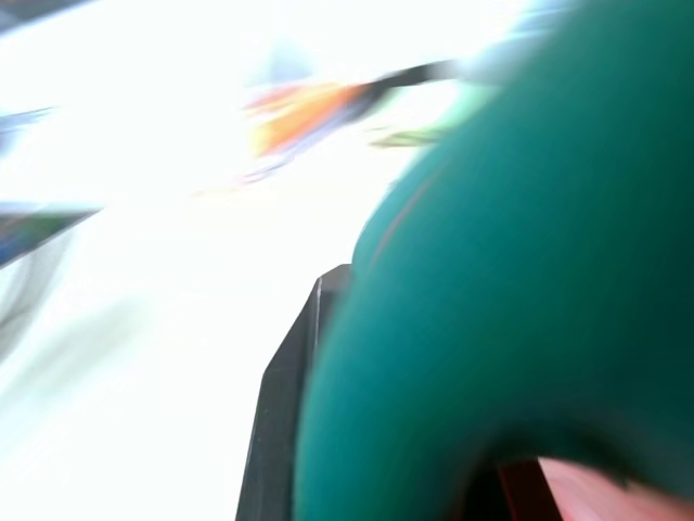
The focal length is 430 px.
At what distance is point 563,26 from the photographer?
67mm

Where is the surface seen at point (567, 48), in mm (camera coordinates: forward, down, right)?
(65, -33, 35)

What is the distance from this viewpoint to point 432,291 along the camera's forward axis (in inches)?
2.48

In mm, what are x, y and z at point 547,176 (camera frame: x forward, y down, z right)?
(61, -12, 29)

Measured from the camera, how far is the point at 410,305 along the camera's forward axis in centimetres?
6.3

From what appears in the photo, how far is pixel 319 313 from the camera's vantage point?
72 millimetres

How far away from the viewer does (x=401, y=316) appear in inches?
2.48

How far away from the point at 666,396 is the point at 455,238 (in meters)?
0.037

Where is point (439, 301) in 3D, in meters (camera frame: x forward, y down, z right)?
(0.062, 0.006, 0.014)

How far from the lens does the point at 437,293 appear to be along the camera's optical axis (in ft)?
0.206

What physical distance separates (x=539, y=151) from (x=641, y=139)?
0.042ft

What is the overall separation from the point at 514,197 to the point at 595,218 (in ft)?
0.036

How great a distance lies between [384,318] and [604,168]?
3.7 centimetres

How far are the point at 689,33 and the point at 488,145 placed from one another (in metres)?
0.030

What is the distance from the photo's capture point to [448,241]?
65 mm

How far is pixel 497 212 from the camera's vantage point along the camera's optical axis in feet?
0.204

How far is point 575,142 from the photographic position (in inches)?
2.38
